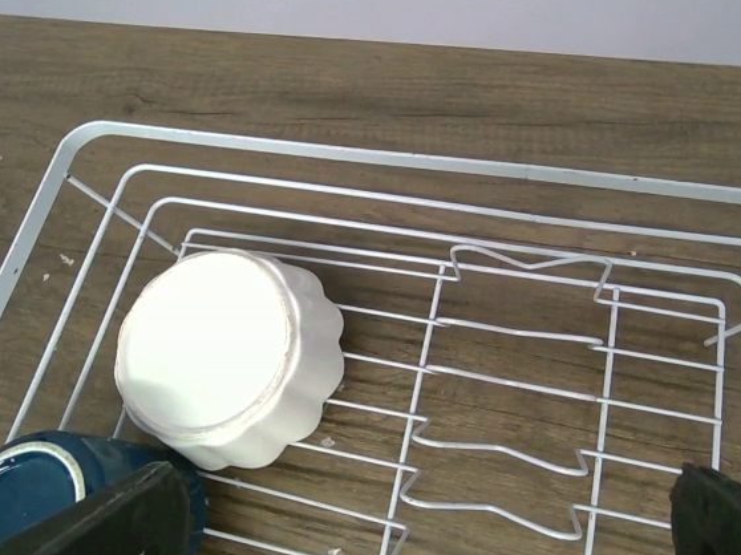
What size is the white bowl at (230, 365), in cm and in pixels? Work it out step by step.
Actual span: about 12.9 cm
Edge pixels: (133, 306), (323, 404)
Span in pixels = sqrt((323 - 133)^2 + (404 - 306)^2) = 214 px
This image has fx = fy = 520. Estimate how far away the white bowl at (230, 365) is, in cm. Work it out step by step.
Depth = focal length * actual span / span in pixels = 520 * 12.9 / 214 = 31.3 cm
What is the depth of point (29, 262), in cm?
40.7
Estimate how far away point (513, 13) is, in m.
0.389
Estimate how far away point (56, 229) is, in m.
0.415
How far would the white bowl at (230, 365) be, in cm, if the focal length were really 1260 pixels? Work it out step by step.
Depth = focal length * actual span / span in pixels = 1260 * 12.9 / 214 = 76.0 cm
